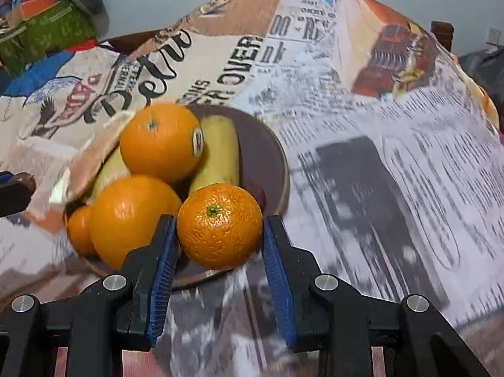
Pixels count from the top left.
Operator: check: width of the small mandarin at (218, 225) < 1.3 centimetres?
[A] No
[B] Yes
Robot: [A] No
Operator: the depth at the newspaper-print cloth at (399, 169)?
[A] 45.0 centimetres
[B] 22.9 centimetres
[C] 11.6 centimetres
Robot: [B] 22.9 centimetres
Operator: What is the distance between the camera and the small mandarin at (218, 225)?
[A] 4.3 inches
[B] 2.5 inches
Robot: [A] 4.3 inches
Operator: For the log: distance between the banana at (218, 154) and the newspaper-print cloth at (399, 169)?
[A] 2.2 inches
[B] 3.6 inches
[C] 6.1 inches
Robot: [C] 6.1 inches
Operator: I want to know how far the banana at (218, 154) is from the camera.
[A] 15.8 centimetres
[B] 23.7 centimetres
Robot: [B] 23.7 centimetres
